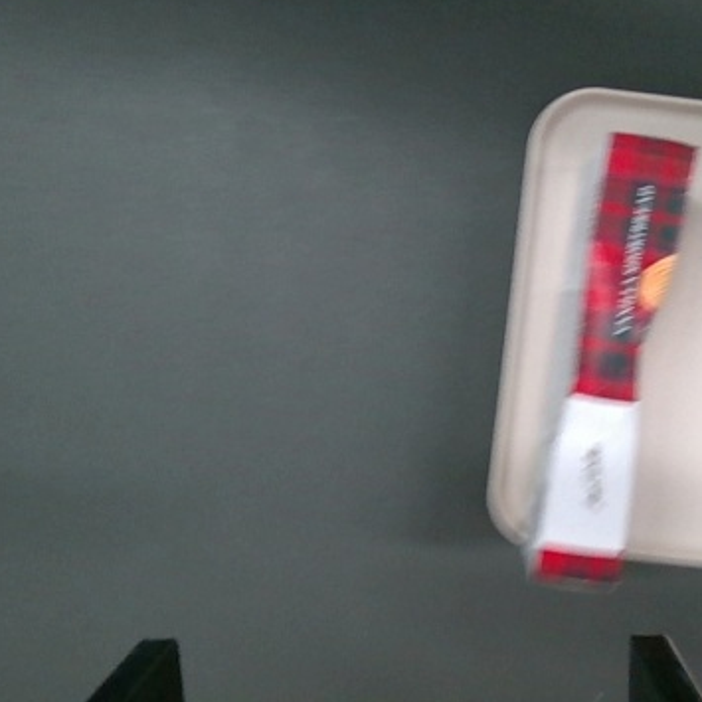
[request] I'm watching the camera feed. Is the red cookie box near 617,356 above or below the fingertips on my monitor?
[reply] Above.
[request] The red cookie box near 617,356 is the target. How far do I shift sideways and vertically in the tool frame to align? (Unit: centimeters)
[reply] Right: 8.8 cm, then up: 3.8 cm.
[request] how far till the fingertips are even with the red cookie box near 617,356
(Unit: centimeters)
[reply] 20.2 cm.
